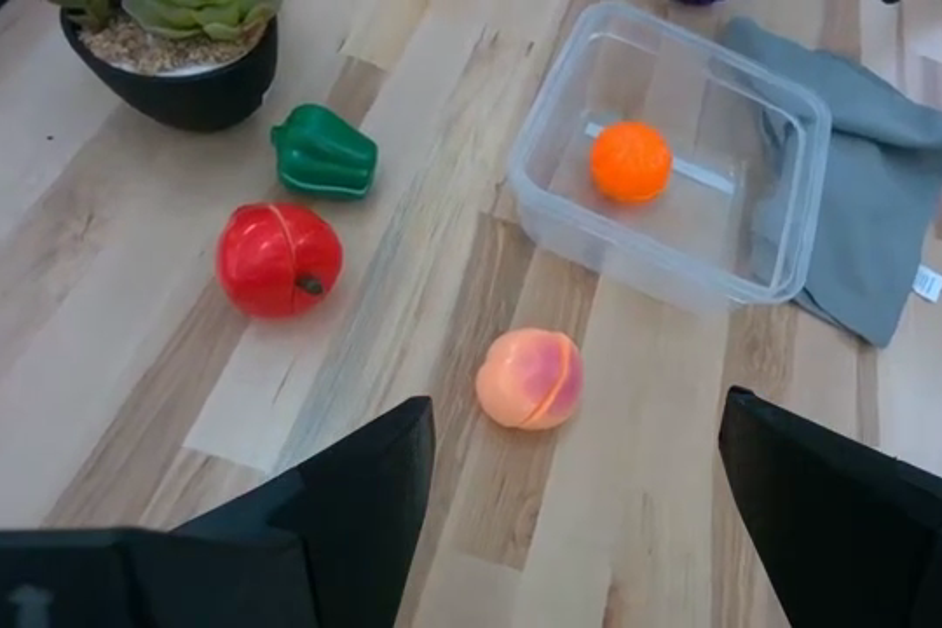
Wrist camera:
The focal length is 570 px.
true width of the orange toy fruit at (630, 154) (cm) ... 5
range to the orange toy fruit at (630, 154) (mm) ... 347
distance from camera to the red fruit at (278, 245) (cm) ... 26
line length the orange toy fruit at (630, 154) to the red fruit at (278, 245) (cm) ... 21
